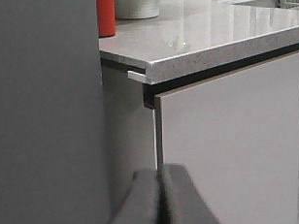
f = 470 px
How far back from the lens is point <184, 214>, in inches? Return JSON.
=> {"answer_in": 3.6}
Give me the difference in range between point <205, 138> and point <34, 116>, the first being farther. [inches] Return JSON.
=> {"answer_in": 8.3}
Is point <38, 68> nearer than 47 inches to the camera or not? Return JSON.
=> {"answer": true}
depth from camera for point <254, 133>
[inches] Return JSON.
=> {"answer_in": 41.7}
